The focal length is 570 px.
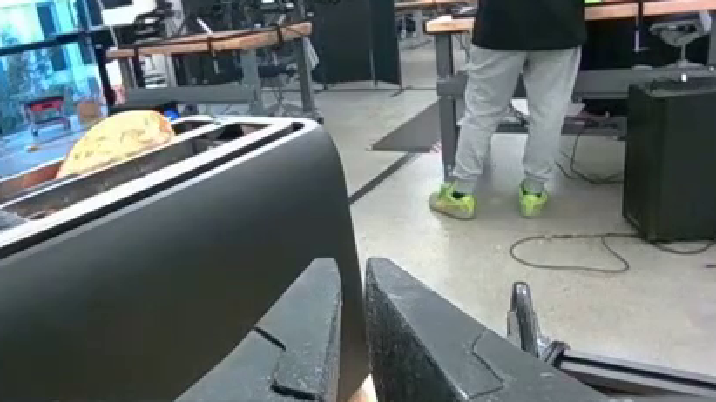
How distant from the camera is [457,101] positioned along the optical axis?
281.6 centimetres

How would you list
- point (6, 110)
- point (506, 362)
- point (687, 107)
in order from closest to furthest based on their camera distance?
point (506, 362) → point (687, 107) → point (6, 110)

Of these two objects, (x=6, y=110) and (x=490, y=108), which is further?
(x=6, y=110)

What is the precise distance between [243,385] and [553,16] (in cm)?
209.4

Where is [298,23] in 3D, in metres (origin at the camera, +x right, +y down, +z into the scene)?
(-0.330, -0.973, 3.087)

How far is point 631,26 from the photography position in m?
2.620

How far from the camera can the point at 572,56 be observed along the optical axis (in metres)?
2.074

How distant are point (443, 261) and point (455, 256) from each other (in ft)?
0.182

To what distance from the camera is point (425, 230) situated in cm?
243.1

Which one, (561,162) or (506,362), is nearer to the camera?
(506,362)

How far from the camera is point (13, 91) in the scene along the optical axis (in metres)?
3.444

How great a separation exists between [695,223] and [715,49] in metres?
0.711

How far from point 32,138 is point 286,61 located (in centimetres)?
167.2

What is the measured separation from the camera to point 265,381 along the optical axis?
0.202 ft

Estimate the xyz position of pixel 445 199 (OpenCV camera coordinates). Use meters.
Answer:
(0.374, -0.009, 2.544)

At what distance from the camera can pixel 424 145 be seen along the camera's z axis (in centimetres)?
344.2

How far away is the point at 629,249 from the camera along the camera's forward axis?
2.121 m

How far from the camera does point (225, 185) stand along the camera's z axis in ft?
0.802

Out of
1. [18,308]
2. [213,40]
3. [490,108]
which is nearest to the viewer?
[18,308]

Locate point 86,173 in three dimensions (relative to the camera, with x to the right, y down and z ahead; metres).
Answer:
(-0.127, -0.013, 0.254)

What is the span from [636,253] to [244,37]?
77.17 inches

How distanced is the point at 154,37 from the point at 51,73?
106.7 cm

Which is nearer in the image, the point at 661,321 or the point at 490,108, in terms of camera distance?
the point at 661,321
